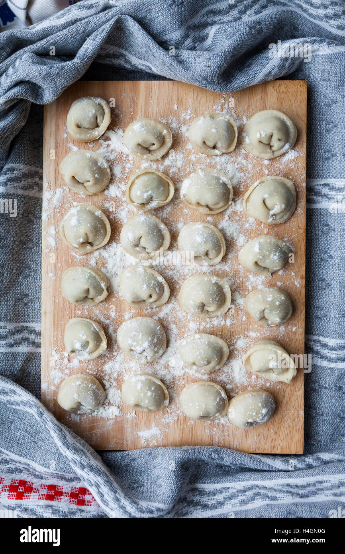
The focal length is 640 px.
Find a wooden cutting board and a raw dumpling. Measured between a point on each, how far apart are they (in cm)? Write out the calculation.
Wooden cutting board: at (171, 316), depth ~ 56.6 cm
Raw dumpling: at (264, 255), depth ~ 54.8 cm
Offset across the image ~ 9.5 cm
Depth offset = 56.6 - 54.8 = 1.8 cm
Distance = sqrt(offset across the image**2 + depth offset**2) = sqrt(9.5**2 + 1.8**2) = 9.7 cm
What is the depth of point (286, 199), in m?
0.547
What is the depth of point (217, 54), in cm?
53.2
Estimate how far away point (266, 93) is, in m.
0.559
